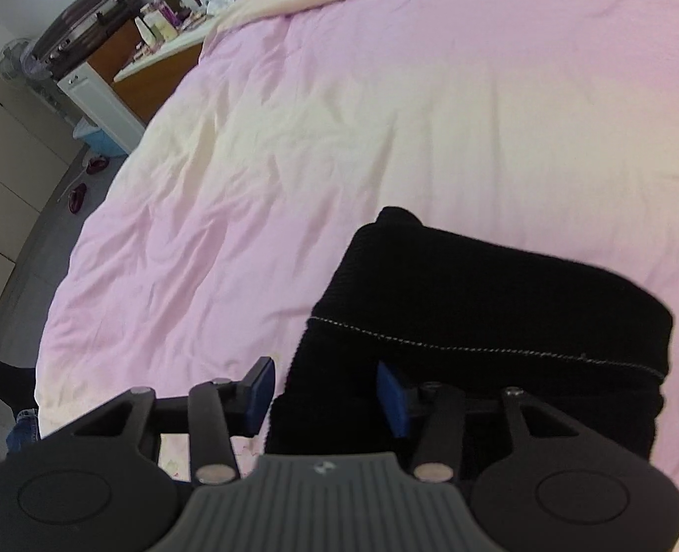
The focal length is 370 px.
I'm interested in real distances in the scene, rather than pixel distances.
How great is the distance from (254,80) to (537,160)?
0.448 metres

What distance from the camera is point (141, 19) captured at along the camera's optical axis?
1075 mm

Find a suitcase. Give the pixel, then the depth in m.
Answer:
[82, 15], 0.992 m

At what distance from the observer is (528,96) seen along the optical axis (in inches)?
13.61

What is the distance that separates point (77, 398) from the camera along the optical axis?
1.199 feet

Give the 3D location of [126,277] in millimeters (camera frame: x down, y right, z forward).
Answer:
(2, -278, 429)

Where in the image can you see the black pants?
(489,303)

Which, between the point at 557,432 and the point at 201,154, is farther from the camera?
the point at 201,154

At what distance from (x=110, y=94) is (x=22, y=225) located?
156.7 centimetres

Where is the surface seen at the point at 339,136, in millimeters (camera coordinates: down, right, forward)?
(-163, 0, 412)

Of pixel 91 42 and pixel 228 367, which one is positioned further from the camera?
pixel 91 42

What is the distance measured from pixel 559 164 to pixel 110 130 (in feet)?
6.553

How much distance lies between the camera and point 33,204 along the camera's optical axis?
202.0 centimetres

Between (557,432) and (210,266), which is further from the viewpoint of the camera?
(210,266)

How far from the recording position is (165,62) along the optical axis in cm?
105.8

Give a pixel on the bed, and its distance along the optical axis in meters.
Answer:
(380,119), 0.400 meters

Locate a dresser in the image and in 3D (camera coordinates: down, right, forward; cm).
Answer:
(147, 70), at (-78.4, -71.7, 110.7)

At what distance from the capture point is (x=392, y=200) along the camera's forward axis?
13.88 inches

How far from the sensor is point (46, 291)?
170.2 cm

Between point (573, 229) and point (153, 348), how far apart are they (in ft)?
1.465

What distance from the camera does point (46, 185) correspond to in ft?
6.794
